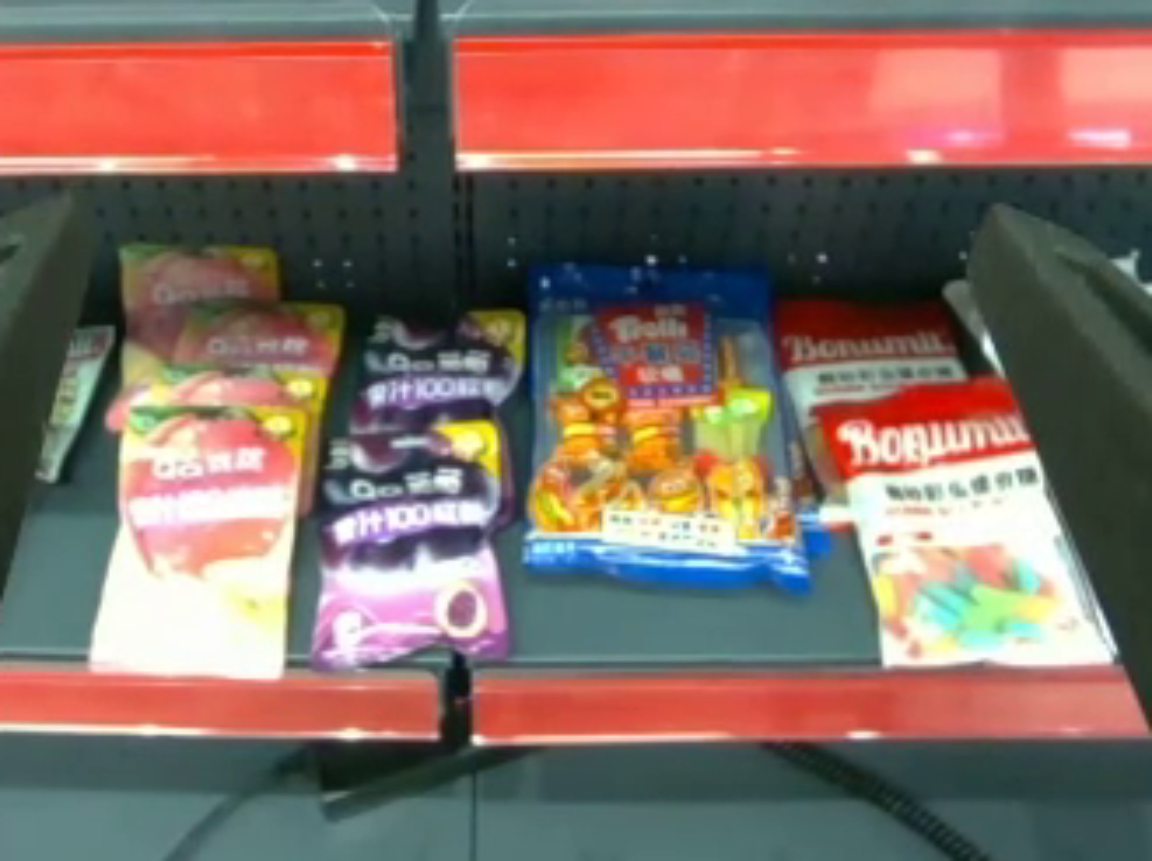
sensor-to-blue packet at [667, 498] distance (cm): 66.1
the purple packet at [407, 484] aperture needed (cm): 9.5
width of the blue packet at [667, 498] in scene (cm): 14.8
